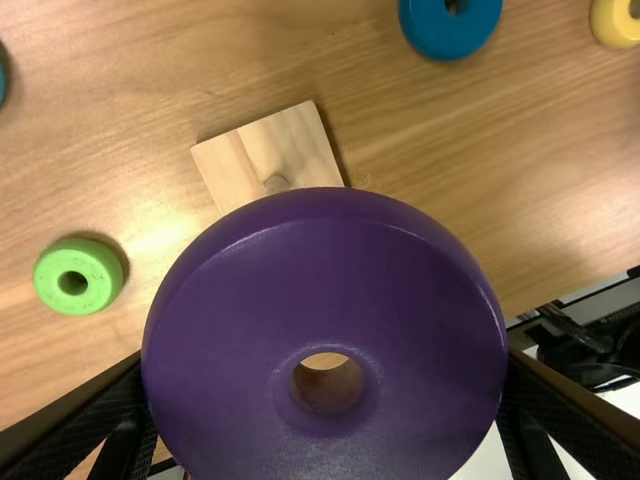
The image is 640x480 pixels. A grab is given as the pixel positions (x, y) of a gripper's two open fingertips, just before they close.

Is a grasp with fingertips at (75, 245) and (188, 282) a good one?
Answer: No

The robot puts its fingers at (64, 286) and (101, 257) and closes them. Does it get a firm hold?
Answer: No

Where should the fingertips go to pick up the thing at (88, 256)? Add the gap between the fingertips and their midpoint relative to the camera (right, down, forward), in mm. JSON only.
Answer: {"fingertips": [[37, 234], [127, 306]], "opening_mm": 75, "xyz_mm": [-164, 23, 267]}

